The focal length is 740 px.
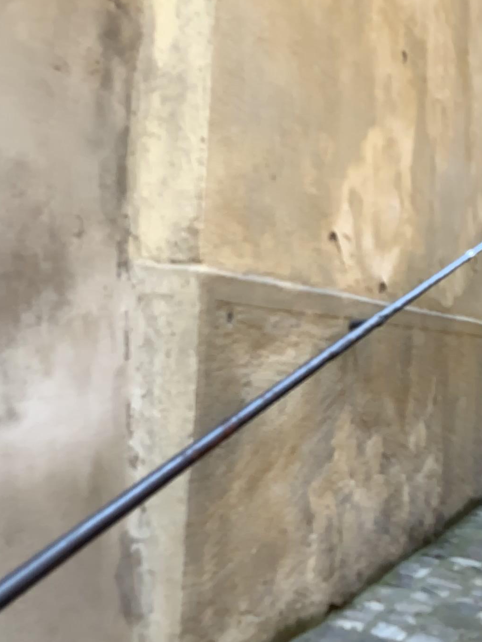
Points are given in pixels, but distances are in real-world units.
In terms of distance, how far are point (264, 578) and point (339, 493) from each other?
39 cm

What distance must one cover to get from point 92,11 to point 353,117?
0.86m

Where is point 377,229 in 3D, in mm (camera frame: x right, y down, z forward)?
(403, -269, 2147)

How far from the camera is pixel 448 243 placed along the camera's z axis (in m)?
2.87

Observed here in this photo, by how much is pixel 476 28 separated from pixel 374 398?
2.13 m

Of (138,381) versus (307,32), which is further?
(307,32)

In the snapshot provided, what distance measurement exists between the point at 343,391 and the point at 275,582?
0.52 meters

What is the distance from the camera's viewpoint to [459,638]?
160 cm

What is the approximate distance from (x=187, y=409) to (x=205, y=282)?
0.74 feet

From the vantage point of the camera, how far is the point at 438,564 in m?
2.15

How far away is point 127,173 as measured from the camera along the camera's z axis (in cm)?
140

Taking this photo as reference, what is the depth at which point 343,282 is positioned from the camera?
6.27 ft

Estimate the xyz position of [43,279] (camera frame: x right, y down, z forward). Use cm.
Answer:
(-32, -7, 122)

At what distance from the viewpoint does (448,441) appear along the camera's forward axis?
9.22 feet

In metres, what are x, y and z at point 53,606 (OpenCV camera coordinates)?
(-0.28, 0.43, 1.15)

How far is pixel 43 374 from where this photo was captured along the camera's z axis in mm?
1189

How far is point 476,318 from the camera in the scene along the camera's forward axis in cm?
324

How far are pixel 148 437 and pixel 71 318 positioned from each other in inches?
10.1

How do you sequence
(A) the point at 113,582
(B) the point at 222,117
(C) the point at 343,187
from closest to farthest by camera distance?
(A) the point at 113,582 → (B) the point at 222,117 → (C) the point at 343,187

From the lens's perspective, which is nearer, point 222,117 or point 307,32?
point 222,117

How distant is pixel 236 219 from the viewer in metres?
1.45

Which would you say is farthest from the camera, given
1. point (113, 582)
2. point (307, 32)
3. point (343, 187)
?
point (343, 187)

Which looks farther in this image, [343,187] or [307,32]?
[343,187]
